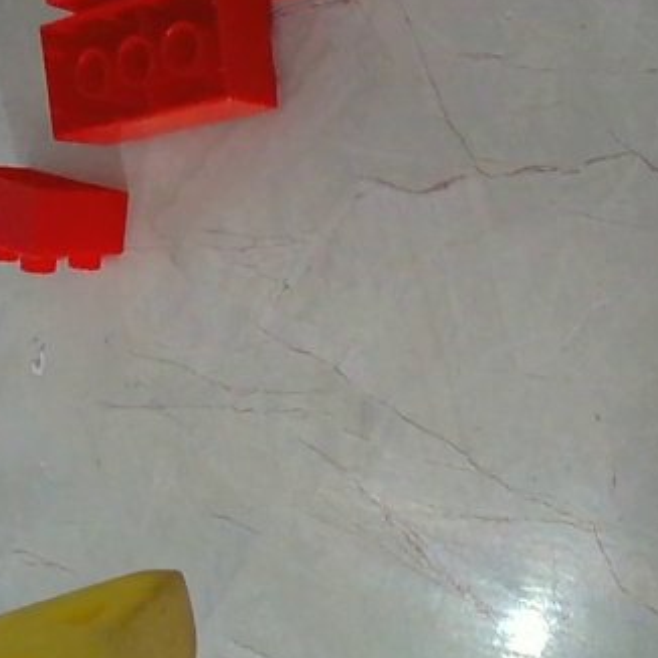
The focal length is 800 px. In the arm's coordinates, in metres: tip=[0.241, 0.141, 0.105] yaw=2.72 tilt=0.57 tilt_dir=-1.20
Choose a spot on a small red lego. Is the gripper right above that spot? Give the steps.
Small red lego: at (27, 210)
Spot straight below the gripper: (622, 440)
Error right in the picture ≈ -0.154 m
Error up in the picture ≈ 0.057 m
Picture right, in the arm's axes = (cos(yaw), sin(yaw)) = (cos(2.72), sin(2.72)) = (-0.912, 0.409)
Picture up, in the arm's axes = (-sin(yaw), cos(yaw)) = (-0.409, -0.912)
Move = error right · picture right + error up · picture up = -0.154 · (-0.912, 0.409) + 0.057 · (-0.409, -0.912) = (0.117, -0.115) m
Goal = tip + move = (0.241, 0.141) + (0.117, -0.115) = (0.358, 0.026) m
Length of the move = √(0.117² + (-0.115)²) = 0.164 m
Lined up (within 0.02 m)? 0.164 ≥ 0.02, so no
